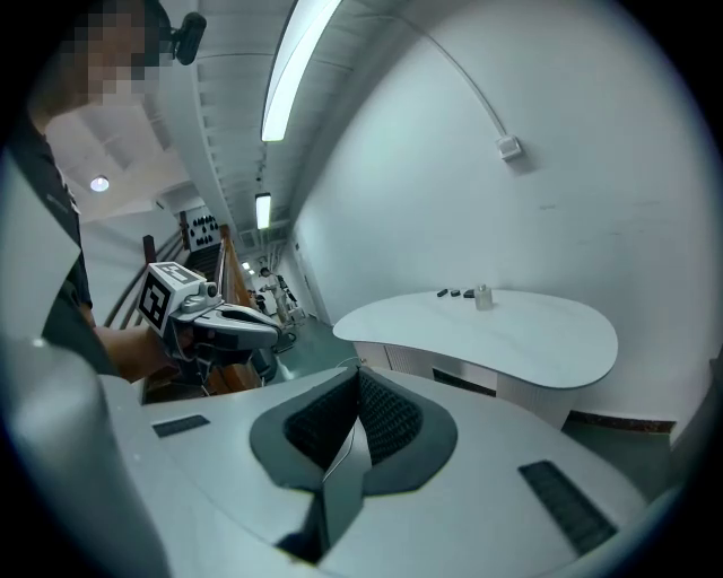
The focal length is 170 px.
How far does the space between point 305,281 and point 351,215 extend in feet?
8.523

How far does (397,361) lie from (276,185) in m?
2.820

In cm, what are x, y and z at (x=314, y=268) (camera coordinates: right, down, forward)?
(-82.8, -33.6, 294.6)

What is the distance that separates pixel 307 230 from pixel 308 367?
6.730 feet

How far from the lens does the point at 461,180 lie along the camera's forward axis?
2.206ft

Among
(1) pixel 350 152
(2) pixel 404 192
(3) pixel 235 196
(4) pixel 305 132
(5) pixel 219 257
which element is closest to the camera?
(2) pixel 404 192

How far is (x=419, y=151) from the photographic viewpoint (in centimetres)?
77.4

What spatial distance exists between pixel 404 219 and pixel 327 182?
1.136 meters

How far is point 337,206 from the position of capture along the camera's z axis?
166.9 cm

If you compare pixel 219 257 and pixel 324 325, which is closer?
pixel 219 257

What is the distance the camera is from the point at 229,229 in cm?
259.2

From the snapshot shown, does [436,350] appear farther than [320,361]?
No

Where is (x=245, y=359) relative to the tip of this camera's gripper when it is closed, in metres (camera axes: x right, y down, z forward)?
(-0.152, 0.047, 0.092)

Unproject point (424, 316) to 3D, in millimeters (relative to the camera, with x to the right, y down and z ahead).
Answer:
(281, 133, 734)

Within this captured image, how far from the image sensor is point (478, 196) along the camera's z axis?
643 mm

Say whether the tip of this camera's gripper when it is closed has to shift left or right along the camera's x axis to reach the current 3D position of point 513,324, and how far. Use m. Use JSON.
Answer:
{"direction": "right", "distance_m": 0.489}

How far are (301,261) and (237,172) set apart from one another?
2.161 m

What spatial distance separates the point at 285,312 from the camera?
426.0cm

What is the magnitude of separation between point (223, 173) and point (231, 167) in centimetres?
13.7

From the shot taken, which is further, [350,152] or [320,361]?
[320,361]

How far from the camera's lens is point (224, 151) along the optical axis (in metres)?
1.207

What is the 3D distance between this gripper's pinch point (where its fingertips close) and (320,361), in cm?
233.4

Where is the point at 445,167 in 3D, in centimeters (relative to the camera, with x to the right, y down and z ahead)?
(42.3, -60.3, 70.6)

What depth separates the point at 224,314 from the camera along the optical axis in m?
0.204

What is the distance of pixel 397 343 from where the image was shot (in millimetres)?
592

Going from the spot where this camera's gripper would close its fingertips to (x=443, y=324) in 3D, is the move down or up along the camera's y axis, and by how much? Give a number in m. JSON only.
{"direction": "down", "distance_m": 0.090}

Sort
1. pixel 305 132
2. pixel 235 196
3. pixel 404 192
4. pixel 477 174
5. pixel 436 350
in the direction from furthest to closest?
pixel 235 196 > pixel 305 132 > pixel 404 192 > pixel 477 174 > pixel 436 350
